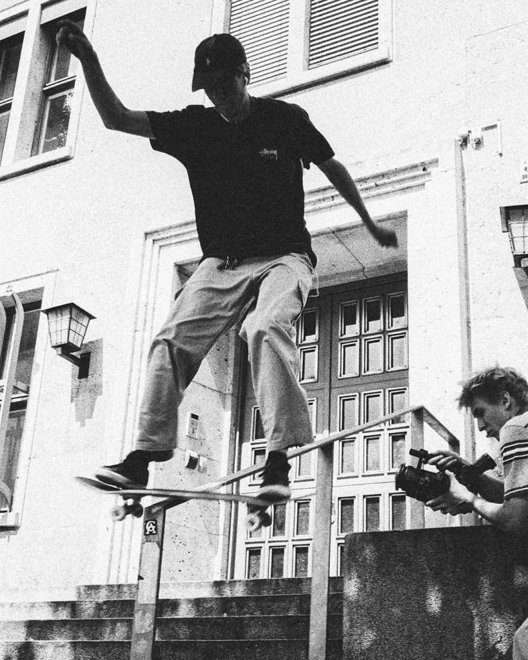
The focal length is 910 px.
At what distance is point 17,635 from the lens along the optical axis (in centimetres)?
503

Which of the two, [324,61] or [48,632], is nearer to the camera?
[48,632]

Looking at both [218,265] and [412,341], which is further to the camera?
[412,341]

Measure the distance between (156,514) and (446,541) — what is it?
3.73 feet

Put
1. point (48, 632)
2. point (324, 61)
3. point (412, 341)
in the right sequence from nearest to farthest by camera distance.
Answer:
point (48, 632)
point (412, 341)
point (324, 61)

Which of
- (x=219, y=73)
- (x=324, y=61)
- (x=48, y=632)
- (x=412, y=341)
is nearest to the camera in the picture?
(x=219, y=73)

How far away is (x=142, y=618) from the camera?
3.52 metres

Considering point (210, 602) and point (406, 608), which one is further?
point (210, 602)

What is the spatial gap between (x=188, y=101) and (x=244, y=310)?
4.92 metres

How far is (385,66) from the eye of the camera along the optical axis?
7195 mm

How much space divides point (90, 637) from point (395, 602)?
6.23 feet

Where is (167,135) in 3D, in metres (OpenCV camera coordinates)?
(-0.38, -0.76, 3.56)

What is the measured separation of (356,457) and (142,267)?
2.41 metres

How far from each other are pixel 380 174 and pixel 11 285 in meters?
3.69

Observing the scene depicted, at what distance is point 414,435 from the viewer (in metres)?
5.09

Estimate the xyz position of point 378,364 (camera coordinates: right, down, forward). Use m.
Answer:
(0.89, 0.27, 7.06)

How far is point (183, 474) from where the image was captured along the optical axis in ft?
23.0

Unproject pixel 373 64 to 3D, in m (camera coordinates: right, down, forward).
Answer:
(0.88, -2.12, 7.23)

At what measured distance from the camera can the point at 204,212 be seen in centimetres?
362

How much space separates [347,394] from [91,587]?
2404mm

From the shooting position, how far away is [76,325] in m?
7.47

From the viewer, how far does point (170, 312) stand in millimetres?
3574

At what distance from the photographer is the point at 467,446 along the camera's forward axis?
569 cm
